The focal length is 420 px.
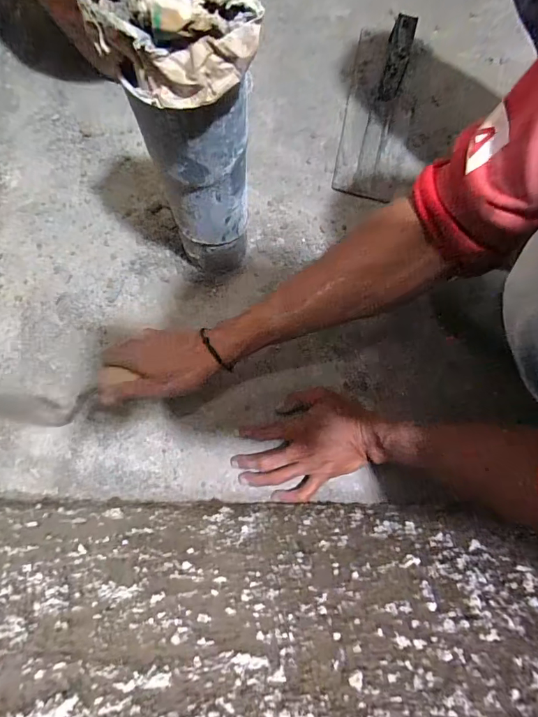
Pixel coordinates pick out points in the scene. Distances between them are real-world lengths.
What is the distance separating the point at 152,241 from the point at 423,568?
50.9cm

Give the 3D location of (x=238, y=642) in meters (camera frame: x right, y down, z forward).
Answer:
(-0.014, 0.126, 0.194)

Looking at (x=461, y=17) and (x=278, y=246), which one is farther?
(x=461, y=17)

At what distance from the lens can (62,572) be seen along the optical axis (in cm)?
26.6

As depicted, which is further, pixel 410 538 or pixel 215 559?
pixel 410 538

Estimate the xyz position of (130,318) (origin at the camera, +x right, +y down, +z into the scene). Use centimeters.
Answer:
(-19.5, -5.8, 57.4)

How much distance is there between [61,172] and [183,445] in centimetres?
44.9

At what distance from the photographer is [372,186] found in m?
0.612

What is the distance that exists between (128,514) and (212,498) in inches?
4.89

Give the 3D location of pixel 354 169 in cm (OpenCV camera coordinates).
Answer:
(12.7, -28.3, 61.5)

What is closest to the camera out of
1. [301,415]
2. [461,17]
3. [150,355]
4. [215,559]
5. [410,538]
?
[215,559]

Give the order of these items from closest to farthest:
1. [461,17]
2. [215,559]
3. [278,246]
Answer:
[215,559], [278,246], [461,17]

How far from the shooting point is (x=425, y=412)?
0.550 metres

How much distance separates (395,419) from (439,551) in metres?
0.224

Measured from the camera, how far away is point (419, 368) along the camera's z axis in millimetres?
563

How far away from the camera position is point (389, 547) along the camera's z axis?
0.351m

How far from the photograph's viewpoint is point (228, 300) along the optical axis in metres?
0.583

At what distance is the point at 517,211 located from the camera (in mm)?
303

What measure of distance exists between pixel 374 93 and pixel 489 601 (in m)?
0.668

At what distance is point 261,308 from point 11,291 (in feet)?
1.306

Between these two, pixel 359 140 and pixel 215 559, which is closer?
pixel 215 559

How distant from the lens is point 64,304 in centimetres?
57.1

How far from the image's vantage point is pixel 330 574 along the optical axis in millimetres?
285
